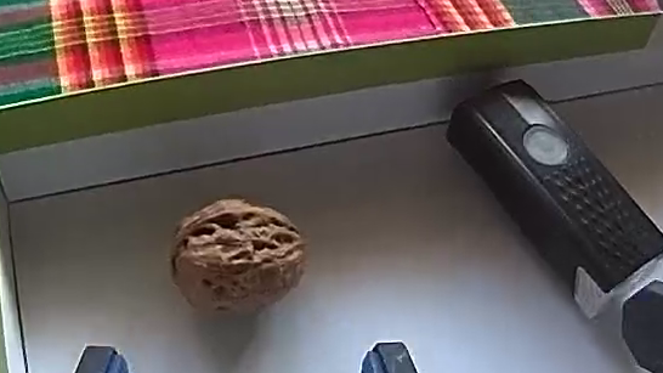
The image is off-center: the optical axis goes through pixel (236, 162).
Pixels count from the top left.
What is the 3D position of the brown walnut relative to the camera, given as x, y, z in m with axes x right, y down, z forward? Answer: (-0.001, 0.017, 0.159)
